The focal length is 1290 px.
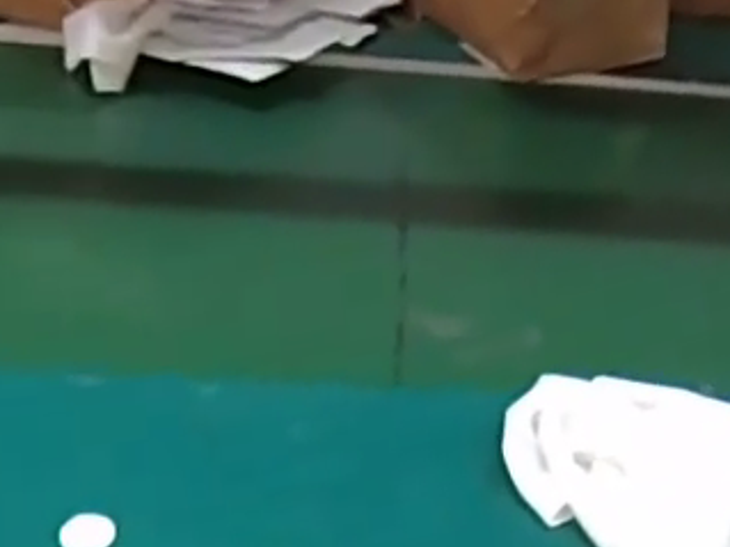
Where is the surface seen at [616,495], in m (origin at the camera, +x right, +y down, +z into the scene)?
(0.109, 0.097, 0.555)

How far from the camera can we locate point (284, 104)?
937 mm

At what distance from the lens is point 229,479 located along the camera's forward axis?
0.568m

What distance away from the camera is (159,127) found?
3.061 feet

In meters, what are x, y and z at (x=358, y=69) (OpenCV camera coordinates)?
(-0.004, -0.145, 0.931)

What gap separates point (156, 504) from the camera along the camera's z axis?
55.8 cm

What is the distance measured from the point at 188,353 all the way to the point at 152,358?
30mm

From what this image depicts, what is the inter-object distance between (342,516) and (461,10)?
20.82 inches

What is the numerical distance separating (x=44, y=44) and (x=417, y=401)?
46.9cm

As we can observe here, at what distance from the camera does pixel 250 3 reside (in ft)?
3.289

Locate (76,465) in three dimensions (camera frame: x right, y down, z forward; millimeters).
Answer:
(-123, 83, 578)

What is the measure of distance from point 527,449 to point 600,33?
0.460 m

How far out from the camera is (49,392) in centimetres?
61.6

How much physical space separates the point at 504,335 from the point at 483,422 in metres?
0.115

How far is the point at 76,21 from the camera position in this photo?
3.050ft

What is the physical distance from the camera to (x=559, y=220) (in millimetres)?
951

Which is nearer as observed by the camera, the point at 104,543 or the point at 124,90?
the point at 104,543

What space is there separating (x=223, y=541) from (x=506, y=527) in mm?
118

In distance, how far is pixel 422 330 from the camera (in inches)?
27.11
